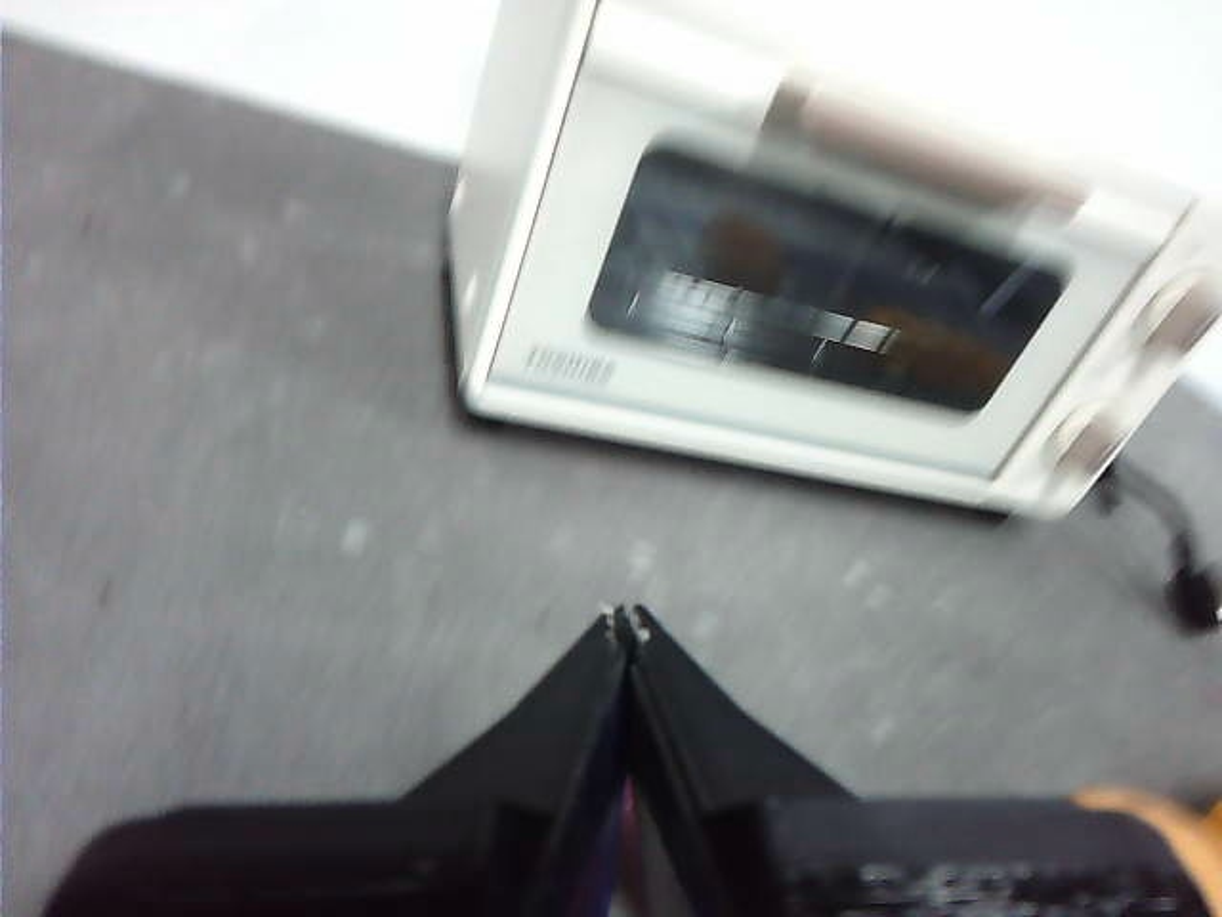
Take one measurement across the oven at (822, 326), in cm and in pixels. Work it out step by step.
True size ≈ 19.8 cm
Opposite edges: (796, 474), (871, 62)
Size in pixels = √((871 − 796)² + (474 − 62)²) = 419 px
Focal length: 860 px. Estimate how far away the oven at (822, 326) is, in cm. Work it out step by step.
Depth = focal length × true size / size in pixels = 860 × 19.8 / 419 = 40.6 cm
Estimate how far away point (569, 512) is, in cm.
39.2
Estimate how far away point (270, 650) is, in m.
0.280
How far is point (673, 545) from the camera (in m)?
0.399
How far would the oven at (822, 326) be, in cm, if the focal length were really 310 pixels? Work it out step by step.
Depth = focal length × true size / size in pixels = 310 × 19.8 / 419 = 14.6 cm
